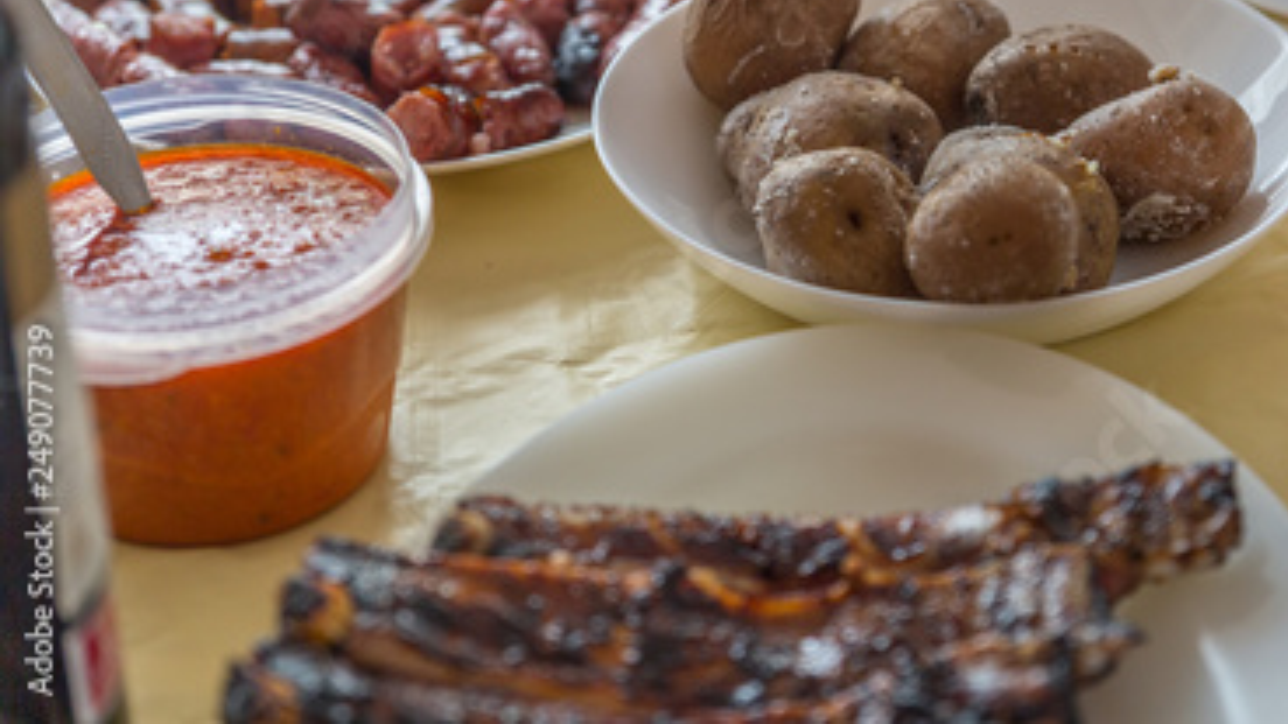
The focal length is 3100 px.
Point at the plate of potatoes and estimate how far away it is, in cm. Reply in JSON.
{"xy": [960, 127], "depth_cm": 86.4}
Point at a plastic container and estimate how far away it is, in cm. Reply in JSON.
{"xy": [253, 344], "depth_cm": 73.8}
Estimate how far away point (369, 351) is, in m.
0.762
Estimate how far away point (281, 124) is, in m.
0.815
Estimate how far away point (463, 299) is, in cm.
85.4
